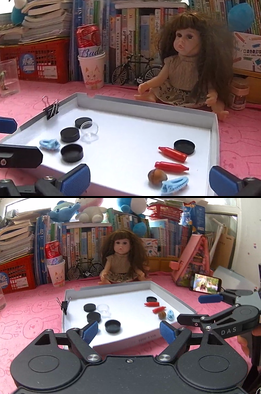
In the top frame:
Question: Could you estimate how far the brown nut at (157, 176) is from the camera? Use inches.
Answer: 9.3in

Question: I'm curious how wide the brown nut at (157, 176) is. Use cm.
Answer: 2.3cm

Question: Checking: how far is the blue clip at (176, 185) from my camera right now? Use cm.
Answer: 22.7cm

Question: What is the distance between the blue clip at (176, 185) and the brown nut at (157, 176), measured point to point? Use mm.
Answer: 25mm

